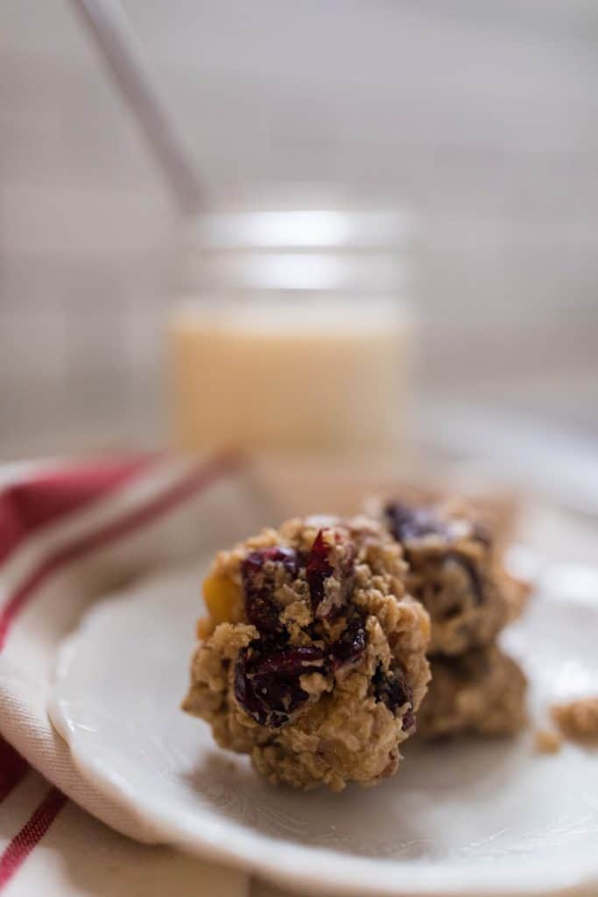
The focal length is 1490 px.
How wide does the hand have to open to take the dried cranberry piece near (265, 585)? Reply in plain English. It's about 0.009 m across.
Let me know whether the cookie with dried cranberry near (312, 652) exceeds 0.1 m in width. No
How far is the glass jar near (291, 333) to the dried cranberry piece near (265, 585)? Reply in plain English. Roughly 0.186 m.
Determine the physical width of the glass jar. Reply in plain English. The glass jar: about 0.078 m.
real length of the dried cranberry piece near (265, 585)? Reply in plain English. My estimate is 0.016 m.
